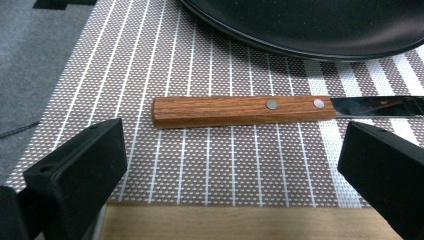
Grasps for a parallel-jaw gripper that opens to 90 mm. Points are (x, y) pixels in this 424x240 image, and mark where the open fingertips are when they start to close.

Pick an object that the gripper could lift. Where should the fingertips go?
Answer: [[240, 88], [250, 145]]

